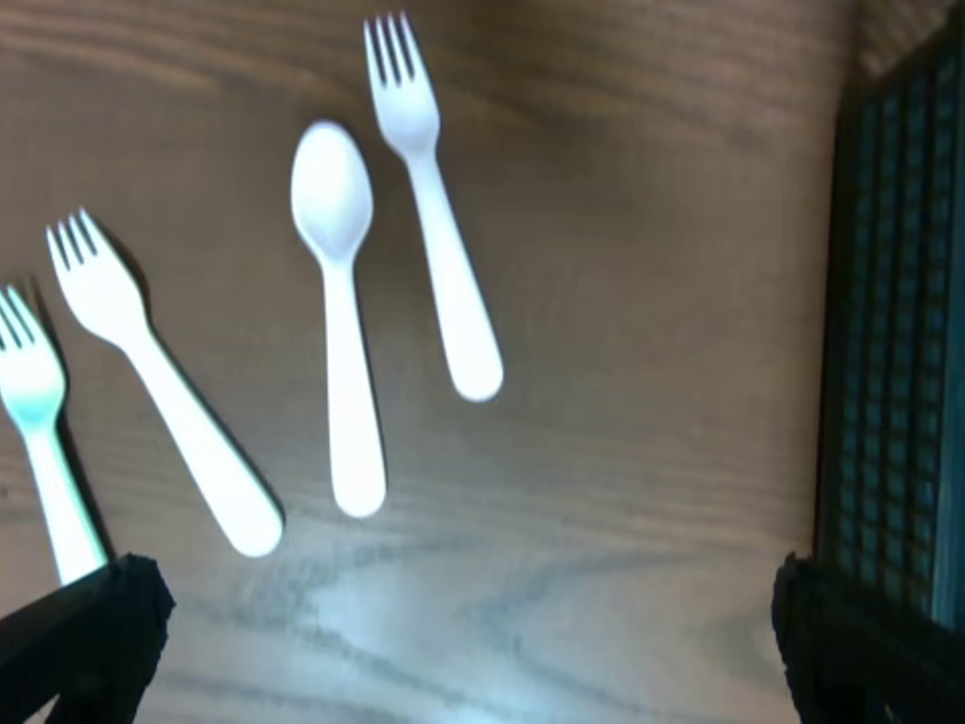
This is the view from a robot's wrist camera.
Would turning the camera right swing it toward or away from the slim fork located at 19,348? away from
On a round trip from its current spot to the white fork located at 99,284 and back, does the gripper's outbound leg head left in the camera view? yes
